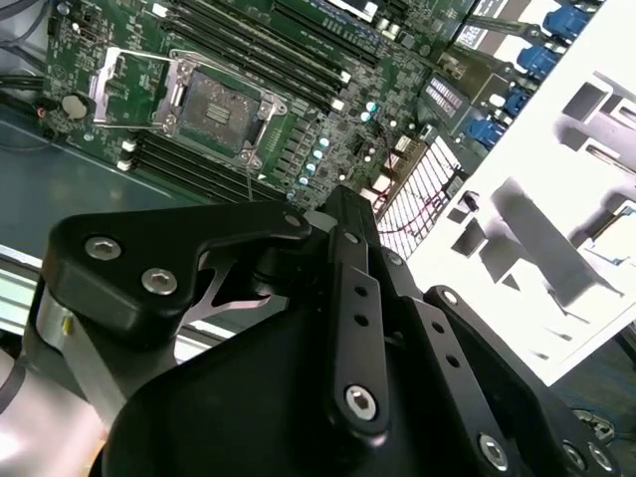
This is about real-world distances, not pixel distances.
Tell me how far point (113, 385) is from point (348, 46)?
0.987ft

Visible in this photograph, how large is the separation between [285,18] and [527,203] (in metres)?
0.275

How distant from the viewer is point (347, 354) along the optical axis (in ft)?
0.241

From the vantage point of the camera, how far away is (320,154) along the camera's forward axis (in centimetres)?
34.5

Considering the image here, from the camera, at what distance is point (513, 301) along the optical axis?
46.0 centimetres

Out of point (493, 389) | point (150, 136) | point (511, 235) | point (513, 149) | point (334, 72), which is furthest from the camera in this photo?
point (511, 235)

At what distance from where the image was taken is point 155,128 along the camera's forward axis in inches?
13.43

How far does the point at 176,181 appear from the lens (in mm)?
370

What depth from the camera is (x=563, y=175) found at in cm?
37.0

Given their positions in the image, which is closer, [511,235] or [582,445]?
[582,445]

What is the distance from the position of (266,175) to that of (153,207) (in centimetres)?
10.4

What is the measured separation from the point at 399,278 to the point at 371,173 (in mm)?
244

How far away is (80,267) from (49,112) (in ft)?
1.155

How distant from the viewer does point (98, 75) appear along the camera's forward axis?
0.875ft

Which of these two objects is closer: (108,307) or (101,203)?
(108,307)

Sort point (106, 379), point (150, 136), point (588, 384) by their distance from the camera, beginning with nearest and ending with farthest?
point (106, 379) < point (150, 136) < point (588, 384)

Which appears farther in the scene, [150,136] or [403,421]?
[150,136]

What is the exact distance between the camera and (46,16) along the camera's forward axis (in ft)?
1.018

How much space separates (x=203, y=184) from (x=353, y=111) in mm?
154

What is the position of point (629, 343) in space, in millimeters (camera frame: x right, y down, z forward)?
(874, 293, 1096)

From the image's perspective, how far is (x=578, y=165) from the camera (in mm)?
364

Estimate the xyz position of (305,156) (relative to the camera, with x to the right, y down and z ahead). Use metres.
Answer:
(-0.012, -0.073, 0.354)

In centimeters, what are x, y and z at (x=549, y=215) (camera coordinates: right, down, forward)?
(23.3, -2.3, 39.3)
